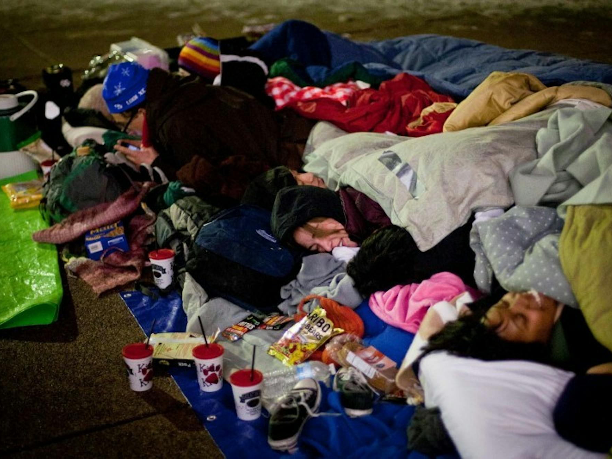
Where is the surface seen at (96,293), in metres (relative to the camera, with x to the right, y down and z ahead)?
(-0.83, 0.25, 2.82)

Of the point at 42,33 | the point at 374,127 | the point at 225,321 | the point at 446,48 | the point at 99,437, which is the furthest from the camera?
the point at 42,33

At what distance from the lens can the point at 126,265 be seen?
9.72ft

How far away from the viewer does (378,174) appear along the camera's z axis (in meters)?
2.50

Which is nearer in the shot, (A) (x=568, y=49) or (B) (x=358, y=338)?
(B) (x=358, y=338)

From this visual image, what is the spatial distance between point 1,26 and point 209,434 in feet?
21.1

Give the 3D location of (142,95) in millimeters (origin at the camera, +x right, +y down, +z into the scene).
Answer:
(-837, -686, 3645)

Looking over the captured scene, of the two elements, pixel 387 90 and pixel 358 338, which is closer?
pixel 358 338

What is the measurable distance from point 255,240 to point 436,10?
18.6 feet

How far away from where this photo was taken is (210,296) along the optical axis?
2.63m

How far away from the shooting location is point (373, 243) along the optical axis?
2363 millimetres

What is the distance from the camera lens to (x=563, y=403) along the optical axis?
5.43 feet

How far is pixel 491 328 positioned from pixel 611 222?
44 cm

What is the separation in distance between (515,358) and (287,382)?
702mm

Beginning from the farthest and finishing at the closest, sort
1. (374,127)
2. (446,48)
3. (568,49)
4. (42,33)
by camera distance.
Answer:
(42,33)
(568,49)
(446,48)
(374,127)

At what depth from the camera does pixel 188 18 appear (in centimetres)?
726

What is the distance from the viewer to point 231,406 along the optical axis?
2157 millimetres

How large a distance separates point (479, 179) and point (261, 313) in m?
0.89

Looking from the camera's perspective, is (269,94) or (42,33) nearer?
(269,94)

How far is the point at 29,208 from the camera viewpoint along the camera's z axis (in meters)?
3.53

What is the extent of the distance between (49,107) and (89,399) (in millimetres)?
2201

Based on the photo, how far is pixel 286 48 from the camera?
4099 mm

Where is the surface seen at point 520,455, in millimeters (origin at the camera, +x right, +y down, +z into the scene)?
(484, 511, 1601)
